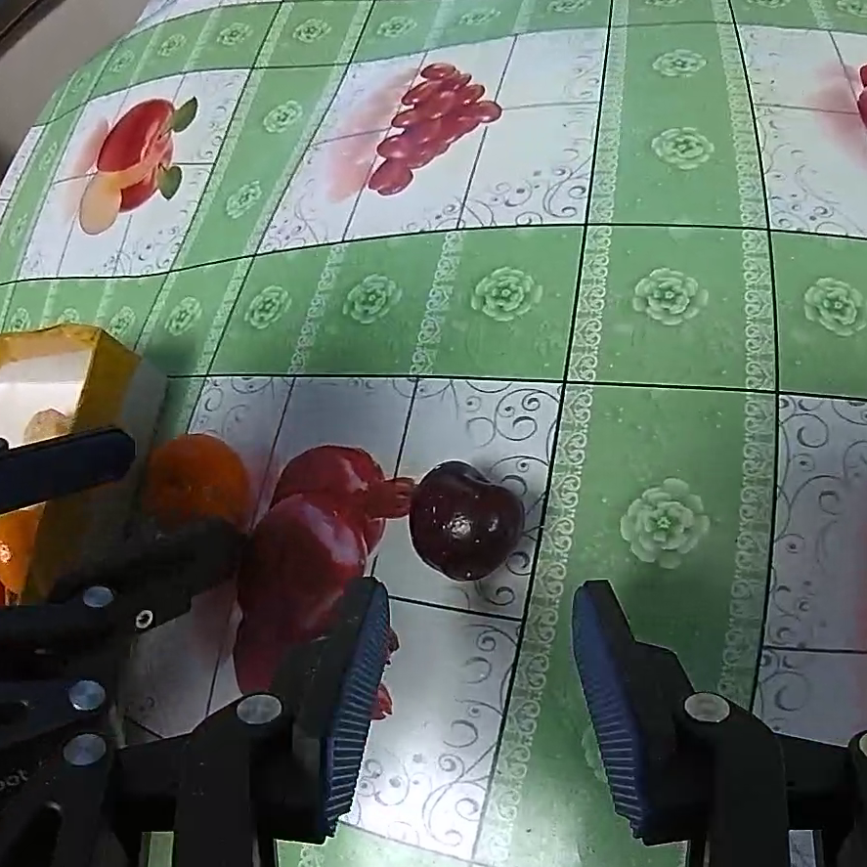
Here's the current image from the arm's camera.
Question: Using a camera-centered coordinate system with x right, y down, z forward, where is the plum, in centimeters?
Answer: (-0.2, 1.8, 14.3)

